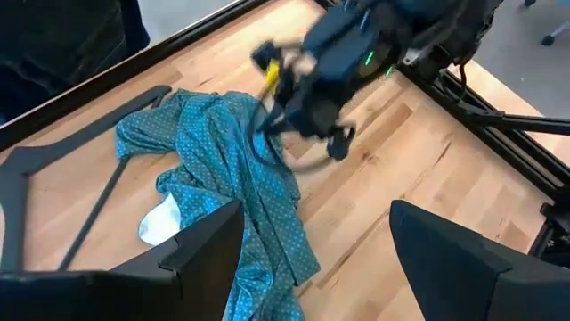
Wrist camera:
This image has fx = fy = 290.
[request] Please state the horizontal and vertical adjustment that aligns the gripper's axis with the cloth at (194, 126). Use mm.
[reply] left by 161, then down by 48
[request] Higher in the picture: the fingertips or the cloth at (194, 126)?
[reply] the cloth at (194, 126)
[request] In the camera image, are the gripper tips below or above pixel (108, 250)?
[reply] above
